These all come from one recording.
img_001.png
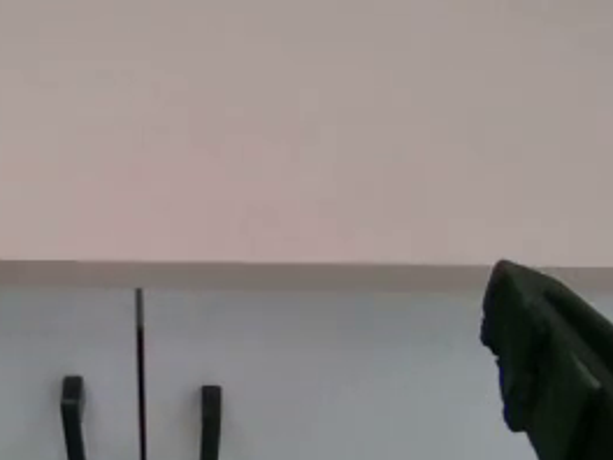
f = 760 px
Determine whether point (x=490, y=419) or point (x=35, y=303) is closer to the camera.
Point (x=35, y=303) is nearer.

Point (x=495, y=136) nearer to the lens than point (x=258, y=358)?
No.

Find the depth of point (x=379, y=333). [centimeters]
I'd estimate 40.7 cm.

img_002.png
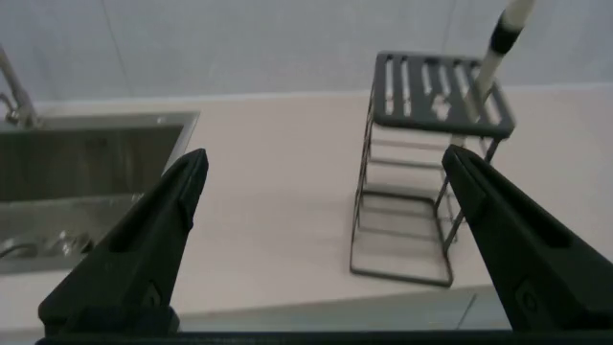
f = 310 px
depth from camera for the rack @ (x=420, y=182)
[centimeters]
The depth is 49.2 cm.

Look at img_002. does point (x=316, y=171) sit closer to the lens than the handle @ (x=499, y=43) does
No.

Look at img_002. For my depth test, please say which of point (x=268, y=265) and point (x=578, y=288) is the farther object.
Point (x=268, y=265), by depth.

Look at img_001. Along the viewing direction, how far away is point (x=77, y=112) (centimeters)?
Point (x=77, y=112) sits about 46.3 cm away.

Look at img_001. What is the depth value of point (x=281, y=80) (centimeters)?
Depth: 52.3 cm.

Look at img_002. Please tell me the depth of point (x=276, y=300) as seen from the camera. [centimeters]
I'd say 33.2 cm.

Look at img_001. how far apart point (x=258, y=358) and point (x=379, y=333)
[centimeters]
It comes to 6.5 cm.

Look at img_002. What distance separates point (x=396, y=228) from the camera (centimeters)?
That's 41.2 cm.

